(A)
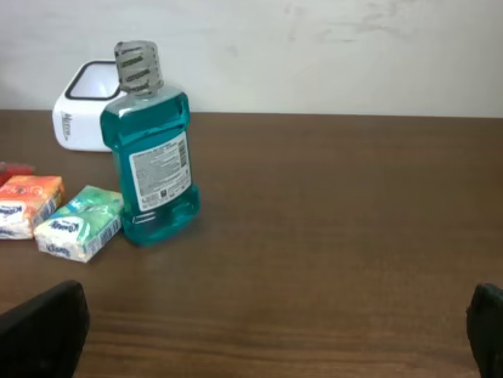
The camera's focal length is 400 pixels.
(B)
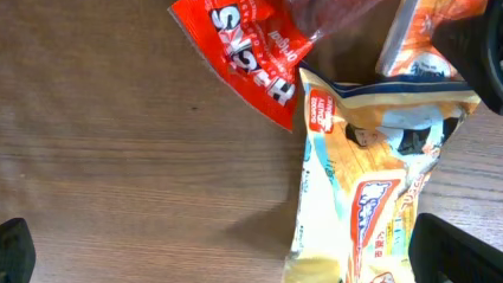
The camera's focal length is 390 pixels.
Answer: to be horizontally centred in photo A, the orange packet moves right.
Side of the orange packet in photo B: right.
